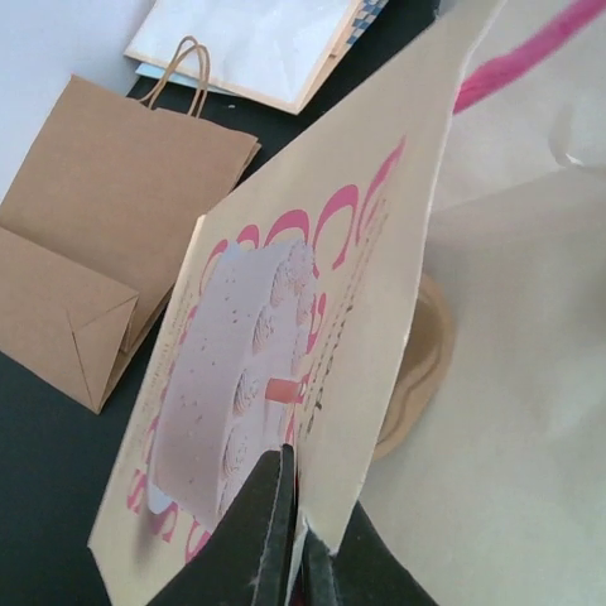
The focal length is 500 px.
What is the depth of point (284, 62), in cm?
51.0
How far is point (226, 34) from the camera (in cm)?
54.9
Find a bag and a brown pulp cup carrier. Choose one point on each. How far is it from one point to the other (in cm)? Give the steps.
Bag: pixel (67, 278), depth ≈ 47.0 cm
Brown pulp cup carrier: pixel (432, 340), depth ≈ 25.2 cm
Offset across the image ≈ 29.0 cm
Depth offset = 47.0 - 25.2 = 21.8 cm
Straight-line distance = sqrt(offset across the image^2 + depth offset^2) = sqrt(29.0^2 + 21.8^2) = 36.3 cm
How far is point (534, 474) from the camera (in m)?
0.214
